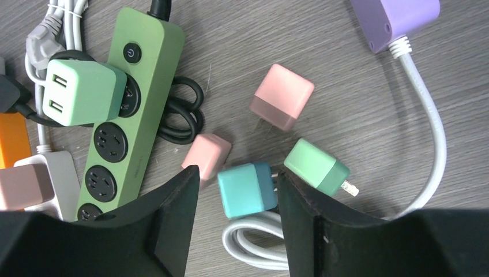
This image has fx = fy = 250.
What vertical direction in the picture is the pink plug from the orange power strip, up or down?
Up
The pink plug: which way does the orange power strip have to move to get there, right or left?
Right
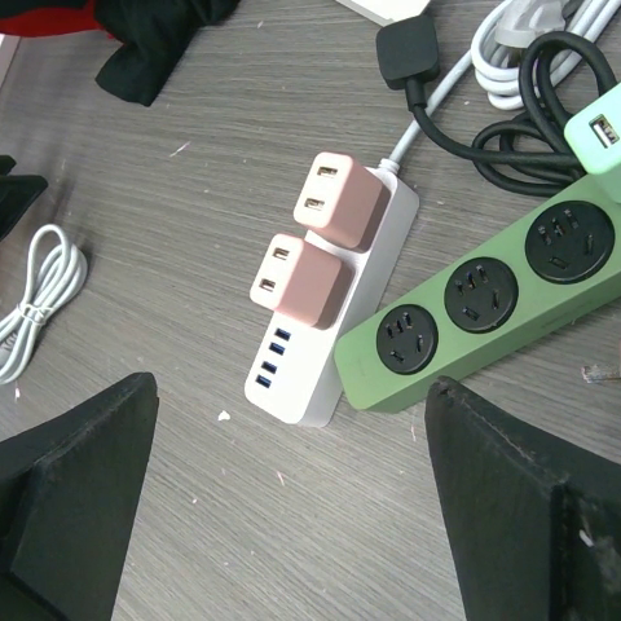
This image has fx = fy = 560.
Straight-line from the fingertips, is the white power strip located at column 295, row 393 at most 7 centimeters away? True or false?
False
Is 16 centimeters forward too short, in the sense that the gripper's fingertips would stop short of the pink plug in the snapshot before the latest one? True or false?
False
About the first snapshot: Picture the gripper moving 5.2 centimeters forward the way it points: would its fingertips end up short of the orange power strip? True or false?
True
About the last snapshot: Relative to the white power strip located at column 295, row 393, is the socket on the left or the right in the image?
Right
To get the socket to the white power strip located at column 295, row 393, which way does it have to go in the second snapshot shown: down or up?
Down
